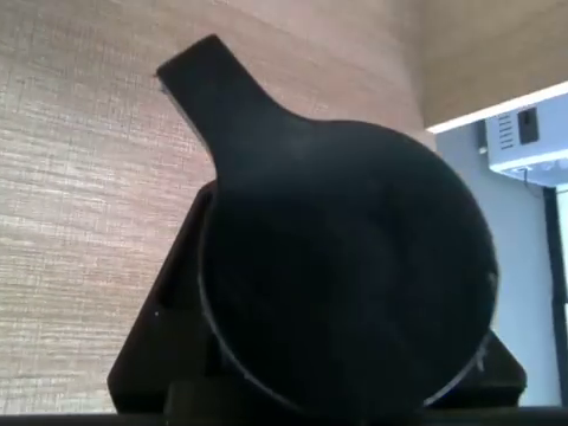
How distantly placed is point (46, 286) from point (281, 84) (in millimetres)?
202

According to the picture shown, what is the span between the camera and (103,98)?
0.20m

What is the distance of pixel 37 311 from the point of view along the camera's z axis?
172 mm

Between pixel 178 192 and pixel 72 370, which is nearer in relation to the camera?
pixel 72 370

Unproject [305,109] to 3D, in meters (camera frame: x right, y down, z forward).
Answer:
(0.016, -0.079, 0.294)

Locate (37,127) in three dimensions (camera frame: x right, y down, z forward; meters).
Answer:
(-0.123, -0.043, 0.181)

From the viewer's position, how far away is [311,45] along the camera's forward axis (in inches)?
12.11

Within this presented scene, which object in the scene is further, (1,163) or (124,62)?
(124,62)

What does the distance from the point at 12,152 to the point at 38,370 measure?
10.4 cm

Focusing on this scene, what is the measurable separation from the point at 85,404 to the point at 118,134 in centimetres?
14.0

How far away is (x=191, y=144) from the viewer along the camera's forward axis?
231 millimetres

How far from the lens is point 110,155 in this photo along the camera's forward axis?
0.660 ft

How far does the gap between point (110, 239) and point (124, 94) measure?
82 mm

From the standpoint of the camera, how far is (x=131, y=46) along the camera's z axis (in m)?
0.21

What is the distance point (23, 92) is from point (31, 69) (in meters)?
0.01

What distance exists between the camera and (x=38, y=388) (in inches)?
6.64

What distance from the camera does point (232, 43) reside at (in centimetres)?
25.8

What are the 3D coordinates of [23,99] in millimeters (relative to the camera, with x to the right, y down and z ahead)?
(-128, -56, 178)

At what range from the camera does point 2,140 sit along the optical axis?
17.1cm

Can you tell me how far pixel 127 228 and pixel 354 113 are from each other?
0.21 meters
